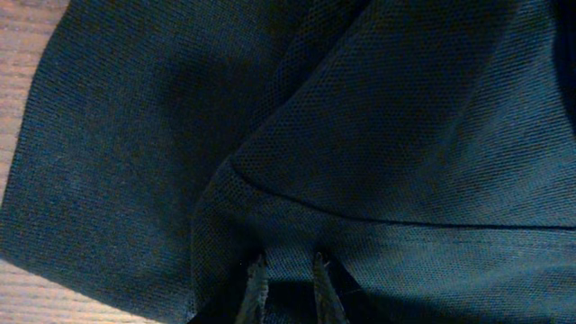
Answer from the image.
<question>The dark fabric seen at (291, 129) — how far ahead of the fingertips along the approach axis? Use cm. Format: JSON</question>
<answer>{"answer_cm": 1.1}</answer>
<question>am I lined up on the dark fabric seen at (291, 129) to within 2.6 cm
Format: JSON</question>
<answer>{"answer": false}</answer>
